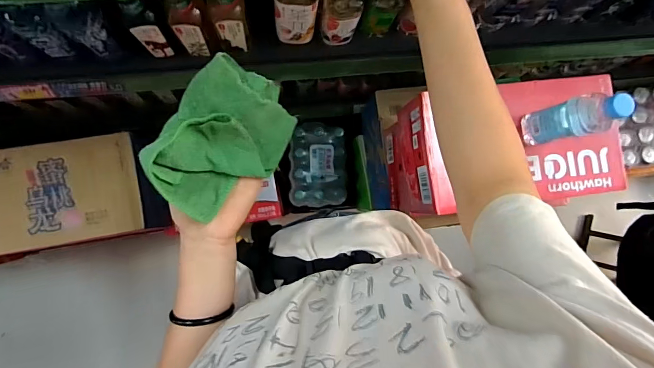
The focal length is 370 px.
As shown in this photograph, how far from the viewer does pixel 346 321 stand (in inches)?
11.07

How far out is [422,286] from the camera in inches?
11.39

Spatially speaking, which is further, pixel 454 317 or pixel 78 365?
pixel 78 365

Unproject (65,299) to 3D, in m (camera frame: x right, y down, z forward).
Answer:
(-1.053, 0.466, 1.479)

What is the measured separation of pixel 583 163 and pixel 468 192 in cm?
40.8

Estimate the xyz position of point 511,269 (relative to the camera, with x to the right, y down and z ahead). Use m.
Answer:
(0.147, 0.068, 0.293)

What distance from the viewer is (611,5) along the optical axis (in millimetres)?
730

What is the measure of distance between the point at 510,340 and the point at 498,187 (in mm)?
175

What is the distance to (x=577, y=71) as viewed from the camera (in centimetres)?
113.7

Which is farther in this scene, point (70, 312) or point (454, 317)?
point (70, 312)

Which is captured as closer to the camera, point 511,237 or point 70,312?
point 511,237

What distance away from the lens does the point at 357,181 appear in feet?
3.865

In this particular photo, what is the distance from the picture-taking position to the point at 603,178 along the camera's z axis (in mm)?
658

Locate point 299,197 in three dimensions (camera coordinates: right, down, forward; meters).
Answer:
(-0.080, 0.039, 1.058)

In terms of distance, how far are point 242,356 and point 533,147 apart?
604 millimetres

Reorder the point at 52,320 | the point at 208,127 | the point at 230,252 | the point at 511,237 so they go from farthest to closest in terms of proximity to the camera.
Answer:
1. the point at 52,320
2. the point at 230,252
3. the point at 208,127
4. the point at 511,237

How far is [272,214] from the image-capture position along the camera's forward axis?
1.096 meters

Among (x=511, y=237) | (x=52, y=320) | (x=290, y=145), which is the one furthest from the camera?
(x=52, y=320)

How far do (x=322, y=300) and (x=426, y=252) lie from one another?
0.765 ft

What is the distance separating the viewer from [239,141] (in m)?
0.382

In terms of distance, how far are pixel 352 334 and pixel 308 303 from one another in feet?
0.199

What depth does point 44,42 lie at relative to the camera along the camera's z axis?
0.595 meters

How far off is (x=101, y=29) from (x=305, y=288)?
0.552 metres
